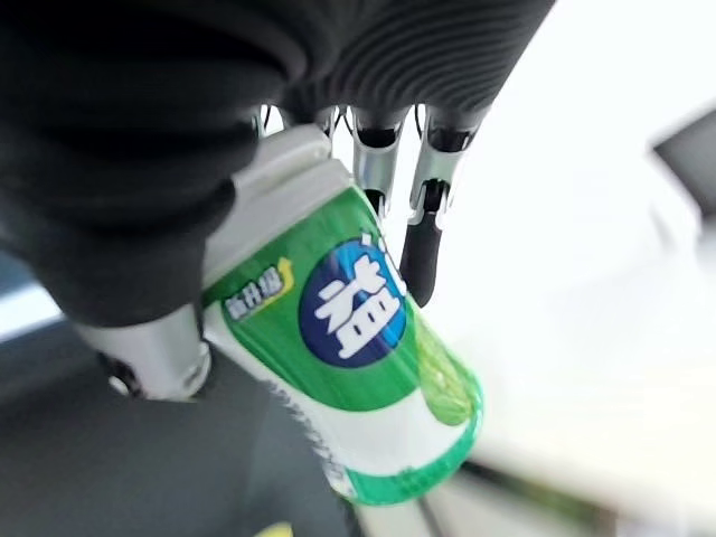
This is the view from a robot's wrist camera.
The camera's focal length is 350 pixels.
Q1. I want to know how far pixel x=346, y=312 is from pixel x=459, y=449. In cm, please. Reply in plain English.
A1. They're about 5.2 cm apart.

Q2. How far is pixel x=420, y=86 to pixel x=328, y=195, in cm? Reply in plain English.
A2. Just about 3.2 cm.

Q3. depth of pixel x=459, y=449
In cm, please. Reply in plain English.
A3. Looks like 9.9 cm.

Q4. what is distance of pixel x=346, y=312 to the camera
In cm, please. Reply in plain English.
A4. Roughly 8.5 cm.

